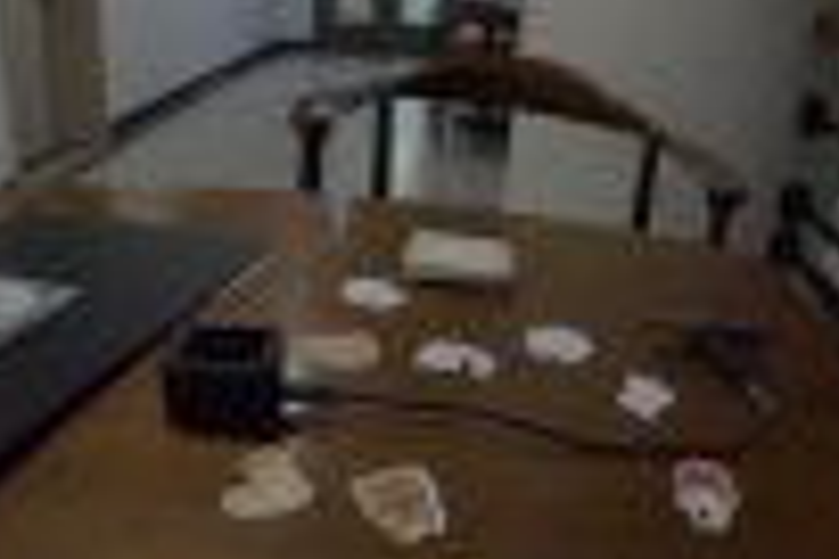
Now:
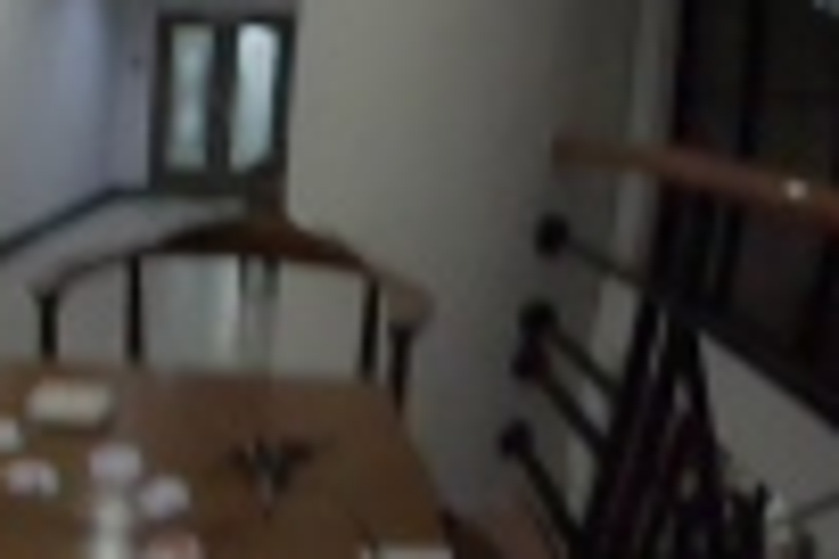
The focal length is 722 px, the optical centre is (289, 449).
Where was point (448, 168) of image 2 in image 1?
[712, 31]
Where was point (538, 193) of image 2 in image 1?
[799, 71]
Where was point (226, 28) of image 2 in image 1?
out of view
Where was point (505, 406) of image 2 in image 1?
hidden
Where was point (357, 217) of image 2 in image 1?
[612, 73]
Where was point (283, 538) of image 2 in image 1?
[802, 467]
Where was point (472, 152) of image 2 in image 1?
[737, 18]
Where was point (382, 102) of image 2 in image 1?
out of view
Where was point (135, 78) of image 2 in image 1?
out of view
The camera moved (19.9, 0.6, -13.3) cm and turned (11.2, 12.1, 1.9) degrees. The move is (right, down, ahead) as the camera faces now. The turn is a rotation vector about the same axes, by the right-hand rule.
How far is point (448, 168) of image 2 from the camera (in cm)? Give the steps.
Same point in image 1: (712, 31)
Lens distortion: too large to triangulate
Depth by eye ≈ 141.1 cm
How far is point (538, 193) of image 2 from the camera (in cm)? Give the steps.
Same point in image 1: (799, 71)
Lens distortion: too large to triangulate
Depth by eye ≈ 140.4 cm
